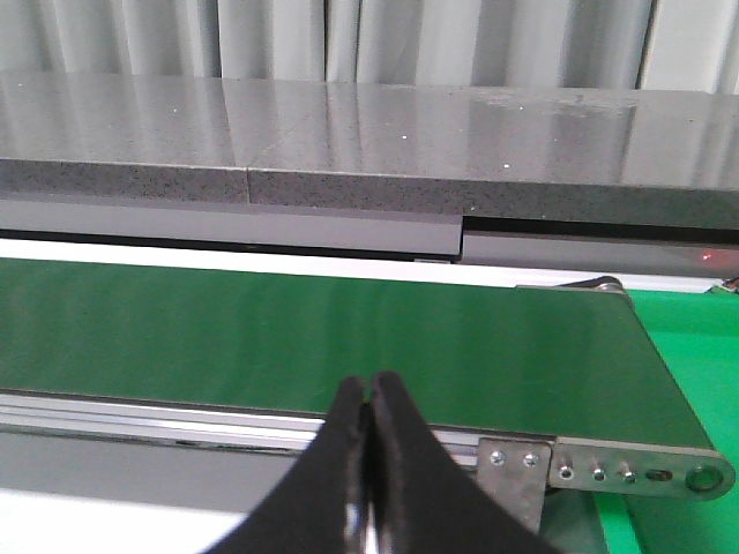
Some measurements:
Operator: Tell me the distance from the viewpoint to the point at 42,431. No need to be exact. Answer in a sentence.
Robot: It's about 316 millimetres away.
Operator: closer to camera: the point at 523,409 or the point at 285,27? Tell me briefly.
Robot: The point at 523,409, by the look of it.
Operator: Work out how far the point at 728,40 is from the camera's viewpoint. No need to be exact. Answer in a sentence.
Robot: I'd say 1013 millimetres.
